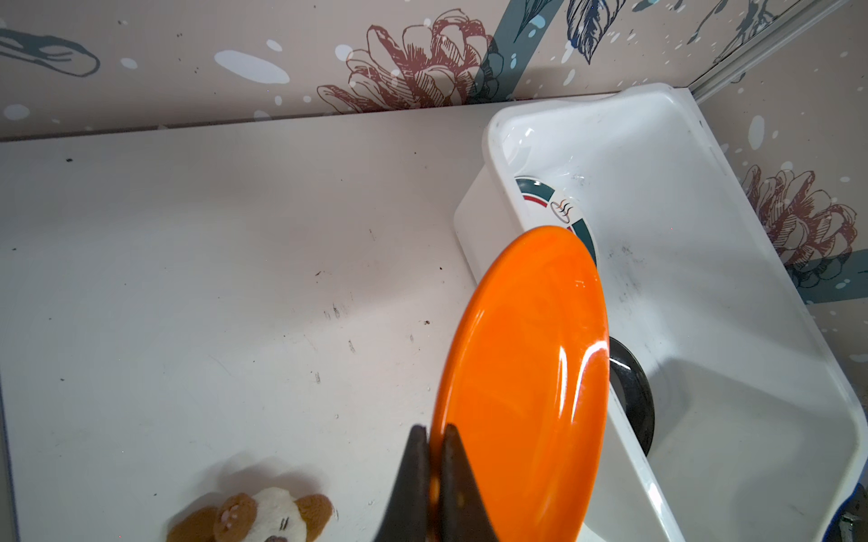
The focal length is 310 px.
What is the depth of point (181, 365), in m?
0.259
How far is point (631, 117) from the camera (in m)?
0.375
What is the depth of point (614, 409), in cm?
21.7
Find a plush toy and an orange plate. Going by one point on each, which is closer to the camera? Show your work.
Plush toy: pixel (269, 516), depth ≈ 22.7 cm
Orange plate: pixel (522, 396), depth ≈ 14.7 cm
Comparison: 14.7 < 22.7
Answer: orange plate
